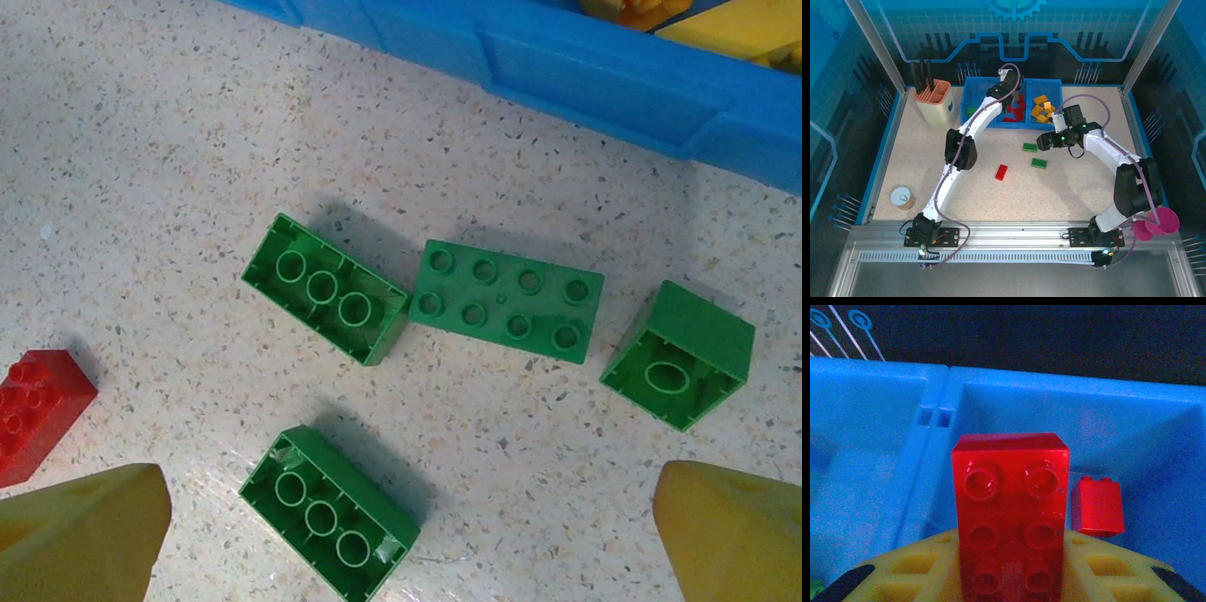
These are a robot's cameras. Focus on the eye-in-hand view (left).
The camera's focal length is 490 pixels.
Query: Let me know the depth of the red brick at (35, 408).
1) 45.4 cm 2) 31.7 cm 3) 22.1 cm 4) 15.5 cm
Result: 3
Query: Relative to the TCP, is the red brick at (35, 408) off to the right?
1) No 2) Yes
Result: 1
